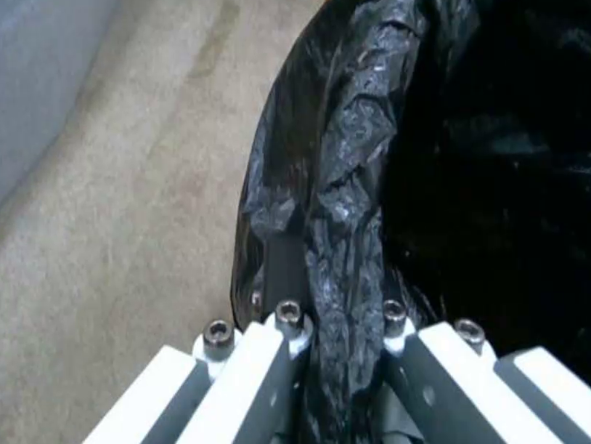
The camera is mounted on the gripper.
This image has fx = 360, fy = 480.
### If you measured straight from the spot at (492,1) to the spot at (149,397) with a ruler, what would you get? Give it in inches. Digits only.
7.0

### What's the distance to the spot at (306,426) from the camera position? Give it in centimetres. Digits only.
8.6

